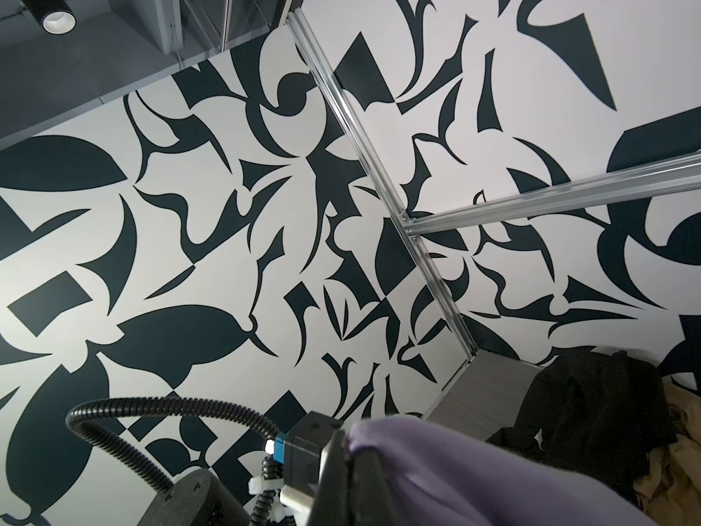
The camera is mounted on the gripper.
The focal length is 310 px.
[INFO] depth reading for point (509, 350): 82.1 centimetres.
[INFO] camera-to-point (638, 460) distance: 44.0 centimetres.
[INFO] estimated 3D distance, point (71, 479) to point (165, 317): 30.5 centimetres.
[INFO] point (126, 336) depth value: 58.5 centimetres.
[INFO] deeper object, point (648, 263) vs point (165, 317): Point (165, 317).
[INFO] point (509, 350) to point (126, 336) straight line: 89.2 centimetres.
